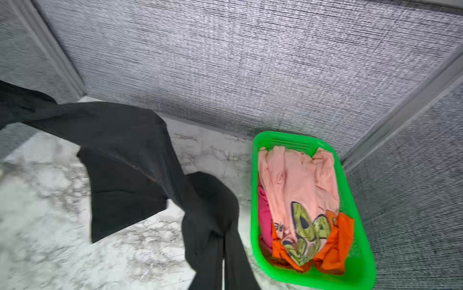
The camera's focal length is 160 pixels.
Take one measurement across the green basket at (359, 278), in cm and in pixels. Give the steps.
Physical span ≈ 27.2 cm
Opposite edges: (251, 209), (357, 211)
Span in the image = √((357 − 251)² + (211 − 209)²) = 106 px
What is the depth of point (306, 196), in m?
0.424
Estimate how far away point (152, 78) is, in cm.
60.2
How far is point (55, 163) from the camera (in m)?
0.527
